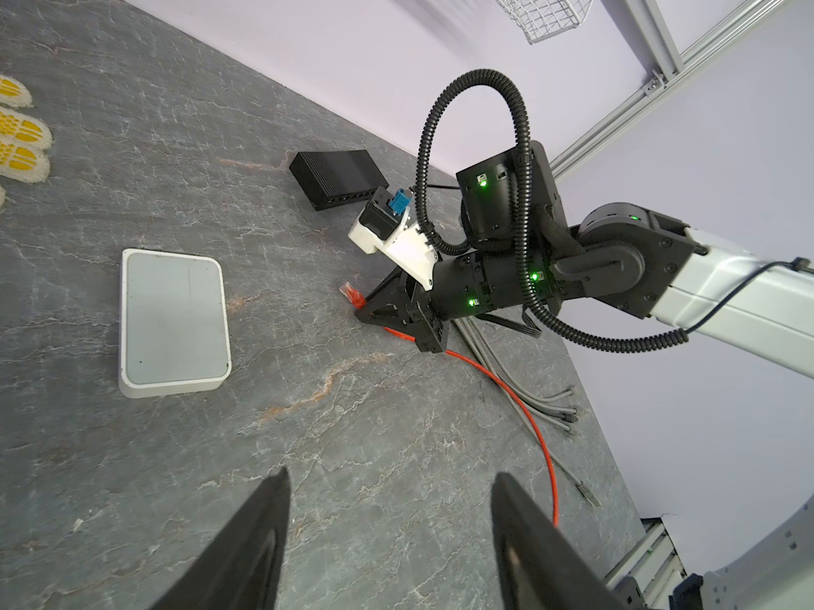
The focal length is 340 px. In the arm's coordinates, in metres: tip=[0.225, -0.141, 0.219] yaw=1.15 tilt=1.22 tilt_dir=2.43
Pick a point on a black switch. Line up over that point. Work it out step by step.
Black switch: pixel (338, 177)
Where the gripper would land: (187, 549)
Gap right in the picture ~ 0.058 m
Gap up in the picture ~ 0.383 m
Picture right, in the arm's axes = (cos(yaw), sin(yaw)) = (cos(1.15), sin(1.15)) = (0.408, 0.913)
Picture up, in the arm's axes = (-sin(yaw), cos(yaw)) = (-0.913, 0.408)
Move = gap right * picture right + gap up * picture up = 0.058 * (0.408, 0.913) + 0.383 * (-0.913, 0.408) = (-0.326, 0.209) m
Target = tip + move = (0.225, -0.141) + (-0.326, 0.209) = (-0.101, 0.068) m
Length of the move = sqrt((-0.326)**2 + 0.209**2) = 0.387 m
Lined up before the move (within 0.02 m)? 0.387 >= 0.02, so no
